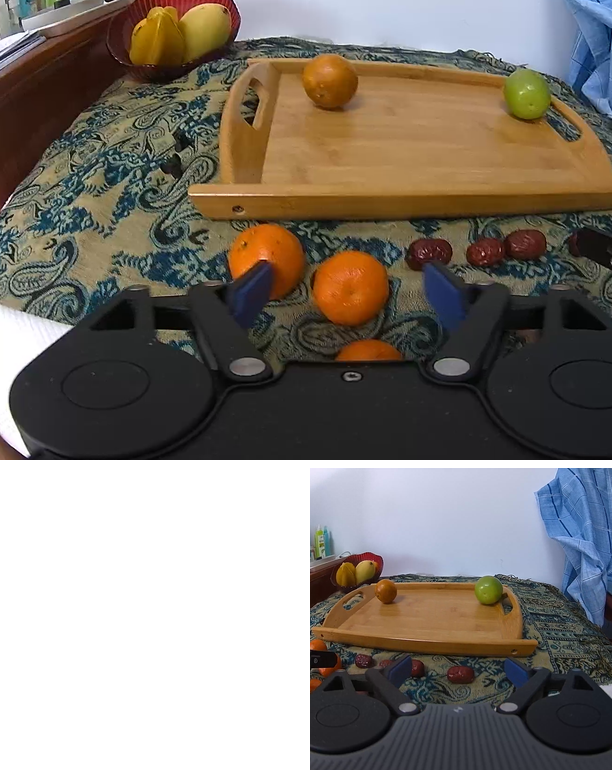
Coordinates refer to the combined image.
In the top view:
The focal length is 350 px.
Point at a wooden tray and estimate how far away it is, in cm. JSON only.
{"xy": [414, 167], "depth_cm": 27.3}
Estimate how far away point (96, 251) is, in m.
0.189
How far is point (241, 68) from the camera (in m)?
0.395
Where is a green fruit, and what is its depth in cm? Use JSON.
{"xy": [526, 93], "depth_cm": 34.2}
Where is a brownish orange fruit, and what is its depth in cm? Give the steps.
Position in the image: (330, 81)
Opposite edges: (309, 62), (349, 102)
Size in the image = √((349 − 309)² + (102 − 62)²) = 57 px
Physical size ≈ 5.5 cm
Depth = focal length × physical size ÷ size in the image = 350 × 5.5 ÷ 57 = 33.8 cm
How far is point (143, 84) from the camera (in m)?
0.422
